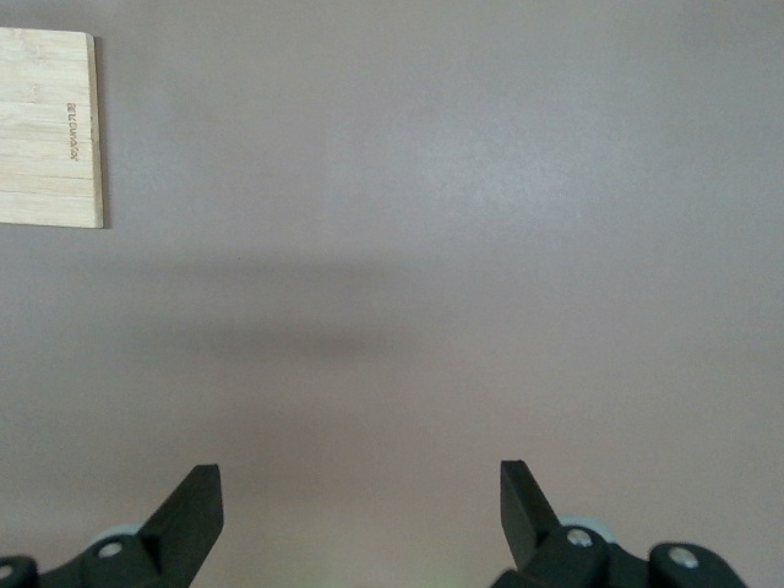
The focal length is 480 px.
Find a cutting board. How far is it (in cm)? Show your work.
Location: (50, 153)
Edges: (51, 31), (51, 224)
Size in the image = 224 - 31 = 193 px
True size ≈ 23.5 cm
Depth = focal length · true size / size in the image = 480 · 23.5 / 193 = 58.4 cm
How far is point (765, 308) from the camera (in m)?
0.607
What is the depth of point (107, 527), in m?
0.709
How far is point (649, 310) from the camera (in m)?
0.615
